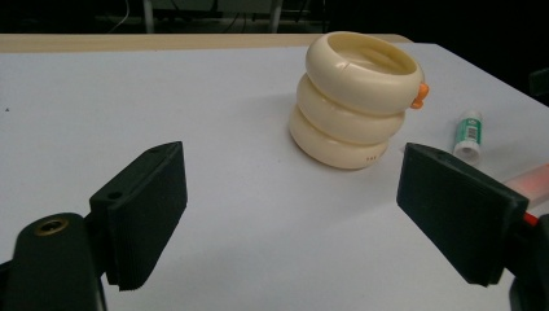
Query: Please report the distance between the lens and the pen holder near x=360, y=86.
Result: ~210 mm
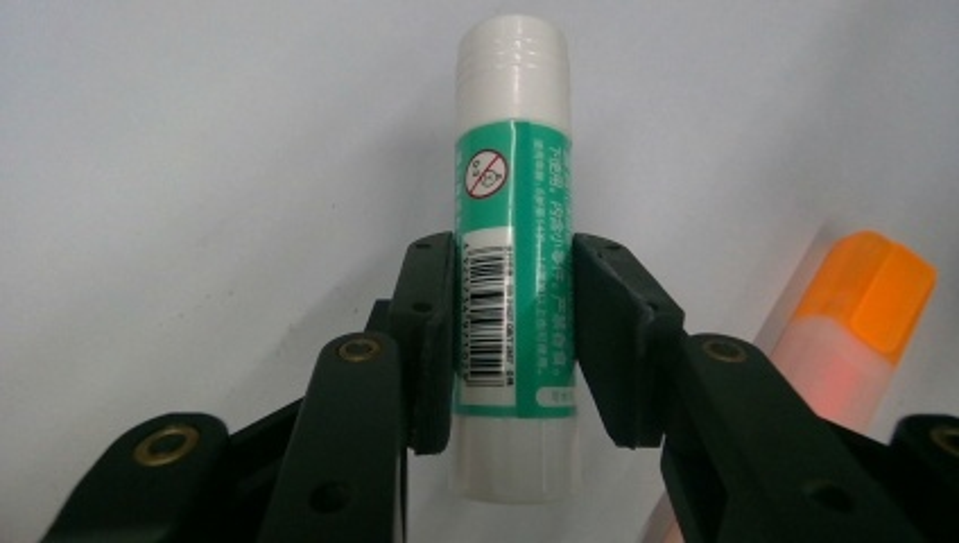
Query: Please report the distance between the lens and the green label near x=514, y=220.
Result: ~82 mm
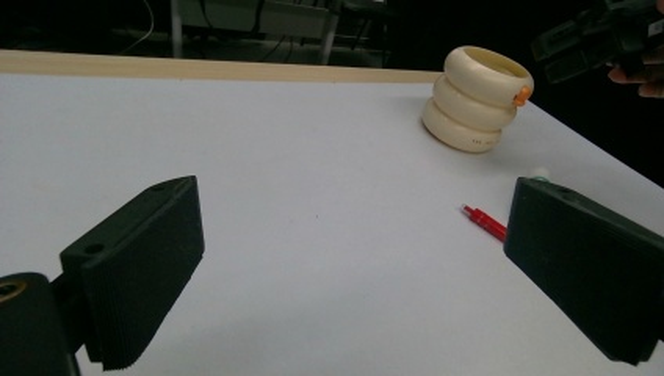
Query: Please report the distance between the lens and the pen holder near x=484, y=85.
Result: ~361 mm
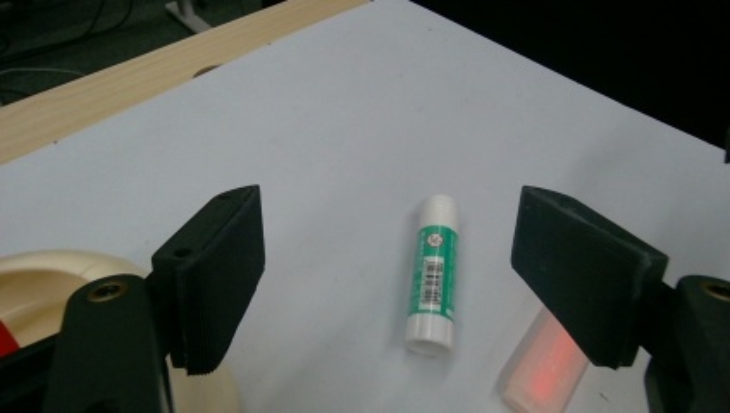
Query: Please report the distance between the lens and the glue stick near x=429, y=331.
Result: ~188 mm
